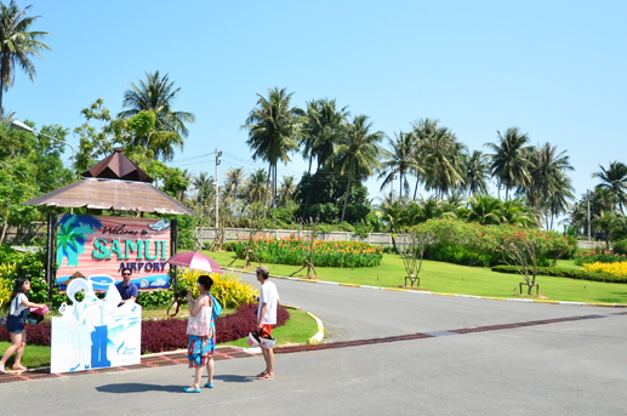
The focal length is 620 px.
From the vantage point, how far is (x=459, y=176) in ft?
243

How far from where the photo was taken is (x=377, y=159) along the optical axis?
68.7 metres

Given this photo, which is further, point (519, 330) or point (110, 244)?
point (519, 330)

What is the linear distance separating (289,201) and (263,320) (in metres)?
68.2

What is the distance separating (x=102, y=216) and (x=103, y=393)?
21.2 ft

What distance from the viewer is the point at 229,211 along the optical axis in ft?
232

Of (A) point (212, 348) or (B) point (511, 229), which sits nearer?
(A) point (212, 348)

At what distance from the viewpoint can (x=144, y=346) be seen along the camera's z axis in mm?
11492

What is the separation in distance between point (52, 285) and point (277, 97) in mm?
53074

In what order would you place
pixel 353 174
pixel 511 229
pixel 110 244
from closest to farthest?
pixel 110 244 → pixel 511 229 → pixel 353 174

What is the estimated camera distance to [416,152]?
242 feet

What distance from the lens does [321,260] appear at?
36.9 meters

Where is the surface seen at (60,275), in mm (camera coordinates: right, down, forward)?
(-5614, 1507, 13409)

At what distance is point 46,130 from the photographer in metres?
41.9

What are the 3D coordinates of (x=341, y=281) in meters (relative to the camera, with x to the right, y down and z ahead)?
(1.29, 3.48, 29.38)

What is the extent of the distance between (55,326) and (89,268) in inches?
177

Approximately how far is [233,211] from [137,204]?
197ft

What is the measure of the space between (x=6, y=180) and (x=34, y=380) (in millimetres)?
16909

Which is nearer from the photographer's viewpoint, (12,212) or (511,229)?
(12,212)

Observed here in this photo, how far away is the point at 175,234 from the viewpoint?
50.5 feet

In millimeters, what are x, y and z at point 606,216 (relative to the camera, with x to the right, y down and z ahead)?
(30562, 849, 66527)

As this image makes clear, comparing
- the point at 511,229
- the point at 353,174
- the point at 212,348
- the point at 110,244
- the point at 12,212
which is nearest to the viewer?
the point at 212,348

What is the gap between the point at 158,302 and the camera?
15.3 m
